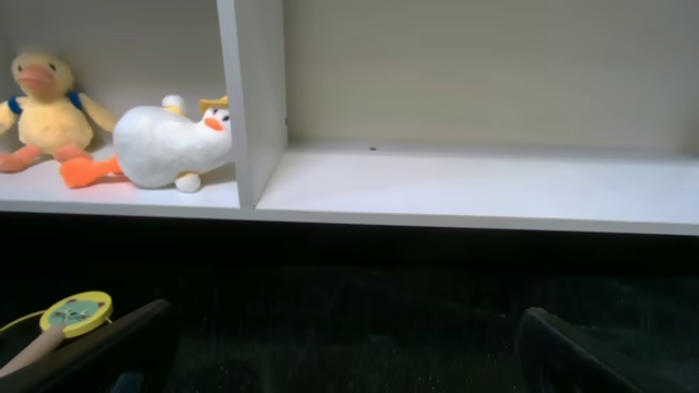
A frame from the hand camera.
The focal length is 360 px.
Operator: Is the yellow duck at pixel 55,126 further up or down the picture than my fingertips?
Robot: up
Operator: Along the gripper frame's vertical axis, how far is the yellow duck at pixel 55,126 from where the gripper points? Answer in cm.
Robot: down by 3.5cm
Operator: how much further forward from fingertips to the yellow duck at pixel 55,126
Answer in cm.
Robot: 28.9cm
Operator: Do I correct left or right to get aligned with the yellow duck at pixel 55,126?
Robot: left
